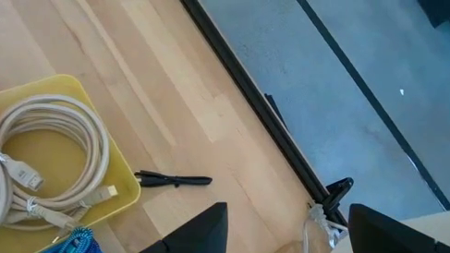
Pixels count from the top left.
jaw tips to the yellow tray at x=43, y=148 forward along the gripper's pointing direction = 28.2 centimeters.
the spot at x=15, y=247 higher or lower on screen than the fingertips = Lower.
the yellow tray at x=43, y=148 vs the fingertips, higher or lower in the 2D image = Higher.
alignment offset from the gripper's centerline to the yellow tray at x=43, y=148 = Left by 30.2 centimeters, down by 6.3 centimeters.
